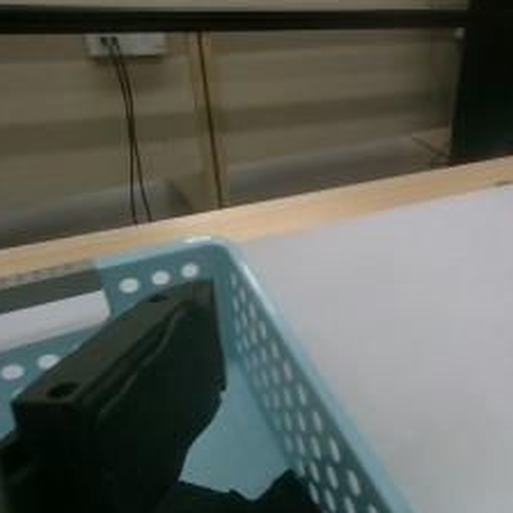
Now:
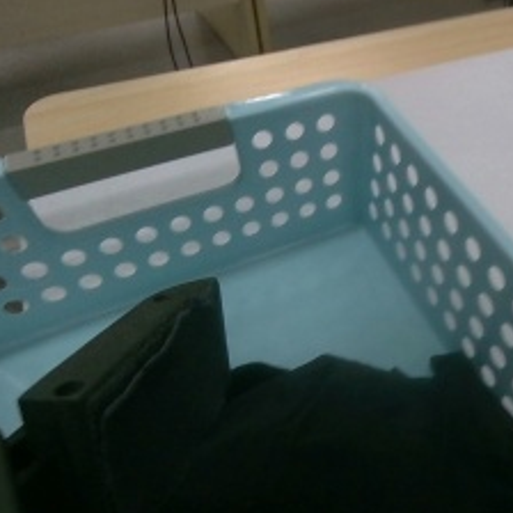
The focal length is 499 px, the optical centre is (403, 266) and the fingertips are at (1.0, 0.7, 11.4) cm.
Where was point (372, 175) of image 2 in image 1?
[234, 315]
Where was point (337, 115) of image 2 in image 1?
[200, 264]
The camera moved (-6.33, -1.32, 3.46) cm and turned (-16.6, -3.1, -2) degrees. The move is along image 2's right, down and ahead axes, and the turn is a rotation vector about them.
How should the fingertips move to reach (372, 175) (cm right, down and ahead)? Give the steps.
Match in image 1: (234, 315)
Lens distortion: small
Corrected for the turn = (234, 315) rotated by (16.6, 3.1, 2) degrees = (262, 164)
Shift in x = 262 - 372 = -110 px
Pixels from centre = 262 - 403 = -141 px
Depth = (focal length * move right - pixels from centre * move ahead) / shift = (499 * (-6.33) - (-141) * 3.46) / (-110) = (-3158.67 - (-487.86)) / (-110) = -2670.81 / (-110) = 24.3 cm
Right of the camera = (x - centre x) * depth / focal length = (372 - 403) * 24.3 / 499 = -1.5 cm
Down from the camera = (y - centre y) * depth / focal length = (175 - 266) * 24.3 / 499 = -4.4 cm
From the fingertips = (right, down, depth) - fingertips = (-1.5, -4.4, 24.3) - (1.0, 0.7, 11.4) = (-2.5, -5.1, 12.9) cm
Between the fingers? no
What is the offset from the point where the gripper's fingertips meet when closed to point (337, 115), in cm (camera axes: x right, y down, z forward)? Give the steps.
Match in image 1: (200, 264)
Lens distortion: small
Corrected for the turn = (200, 264) rotated by (16.6, 3.1, 2) degrees = (225, 110)
Shift in x = 225 - 337 = -112 px
Pixels from centre = 225 - 403 = -178 px
Depth = (focal length * move right - pixels from centre * move ahead) / shift = (499 * (-6.33) - (-178) * 3.46) / (-112) = (-3158.67 - (-615.88)) / (-112) = -2542.79 / (-112) = 22.7 cm
Right of the camera = (x - centre x) * depth / focal length = (337 - 403) * 22.7 / 499 = -3.0 cm
Down from the camera = (y - centre y) * depth / focal length = (115 - 266) * 22.7 / 499 = -6.9 cm
From the fingertips = (right, down, depth) - fingertips = (-3.0, -6.9, 22.7) - (1.0, 0.7, 11.4) = (-4.0, -7.6, 11.3) cm
Between the fingers? no
